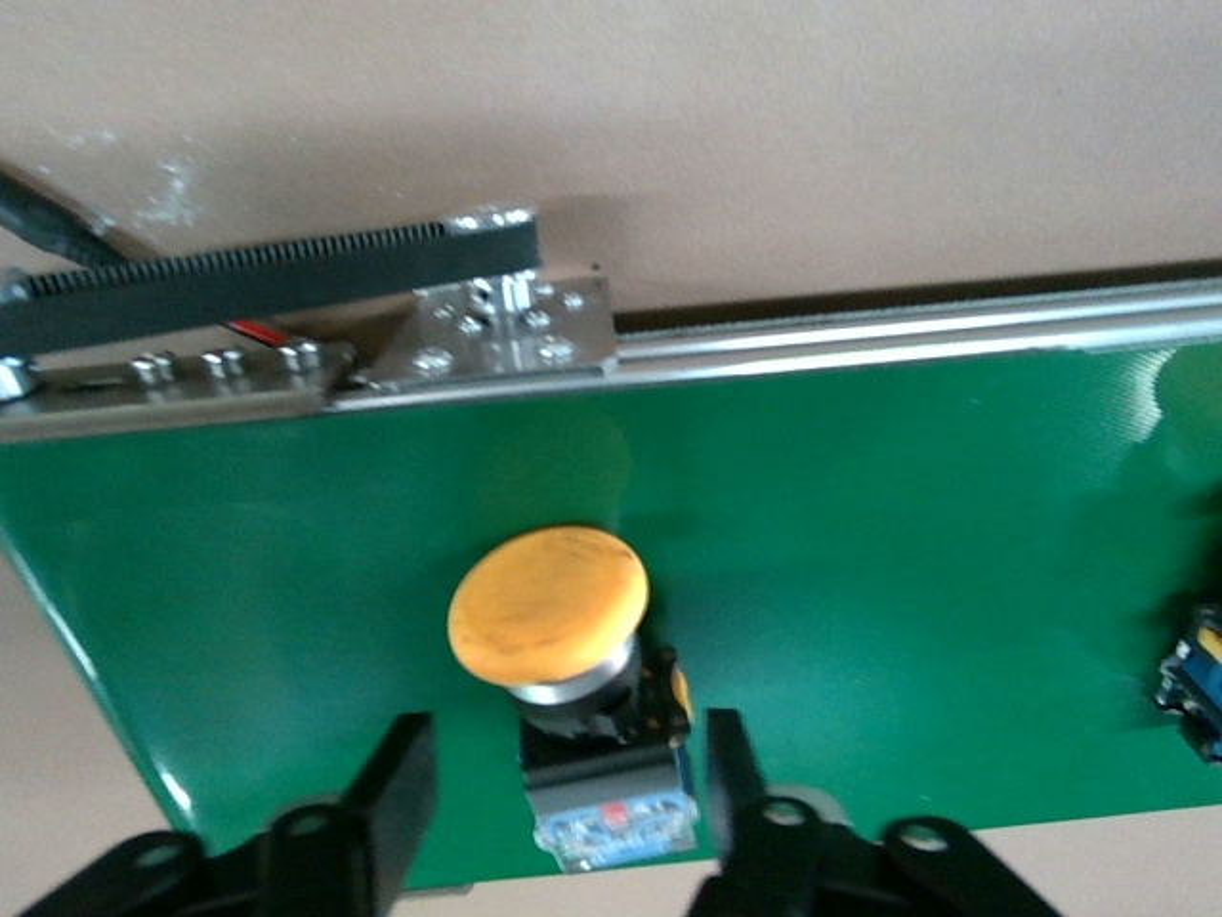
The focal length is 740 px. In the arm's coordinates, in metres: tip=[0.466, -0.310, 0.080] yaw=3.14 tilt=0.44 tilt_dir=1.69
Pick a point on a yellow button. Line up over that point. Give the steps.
Yellow button: at (558, 597)
Where the gripper would land: (570, 746)
Offset right in the image ≈ -0.001 m
Offset up in the image ≈ 0.039 m
Image right, in the arm's axes = (cos(yaw), sin(yaw)) = (cos(3.14), sin(3.14)) = (-1.000, 0.002)
Image up, in the arm's axes = (-sin(yaw), cos(yaw)) = (-0.002, -1.000)
Move = offset right × image right + offset up × image up = -0.001 × (-1.000, 0.002) + 0.039 × (-0.002, -1.000) = (0.001, -0.039) m
Goal = tip + move = (0.466, -0.310) + (0.001, -0.039) = (0.467, -0.349) m
Distance to move = √(0.001² + (-0.039)²) = 0.039 m
Already lined up (within 0.02 m)? 0.039 ≥ 0.02, so no
